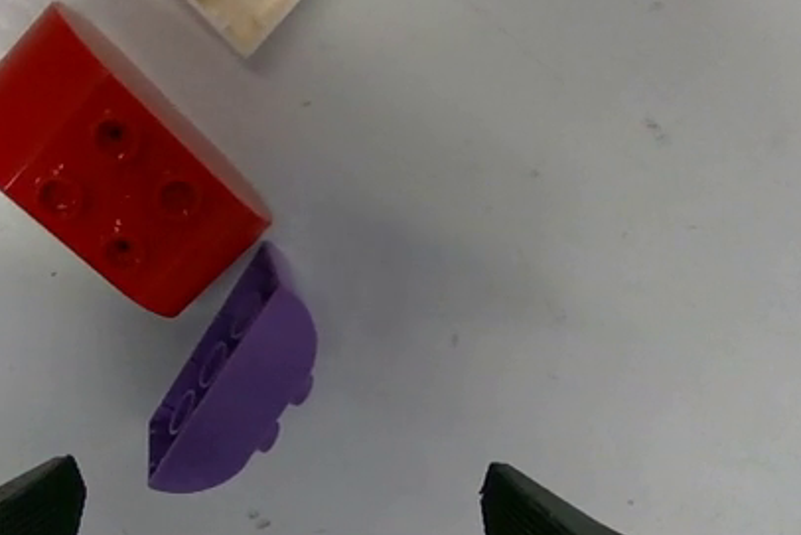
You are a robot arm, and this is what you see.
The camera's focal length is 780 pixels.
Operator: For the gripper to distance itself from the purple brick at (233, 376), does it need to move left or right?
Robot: Right.
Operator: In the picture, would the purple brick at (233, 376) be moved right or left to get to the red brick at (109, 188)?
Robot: Left.
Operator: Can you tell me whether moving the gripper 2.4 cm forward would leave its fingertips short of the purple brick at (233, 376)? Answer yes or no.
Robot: Yes.
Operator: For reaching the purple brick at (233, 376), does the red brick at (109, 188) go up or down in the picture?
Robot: Down.
